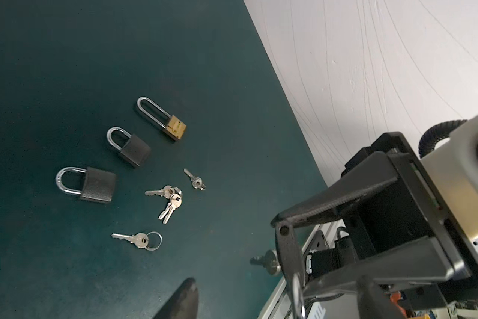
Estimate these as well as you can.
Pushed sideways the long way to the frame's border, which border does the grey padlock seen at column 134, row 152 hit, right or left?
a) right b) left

a

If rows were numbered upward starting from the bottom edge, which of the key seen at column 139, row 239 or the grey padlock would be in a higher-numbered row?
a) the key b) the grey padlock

b

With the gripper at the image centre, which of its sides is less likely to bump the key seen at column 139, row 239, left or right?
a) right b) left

a

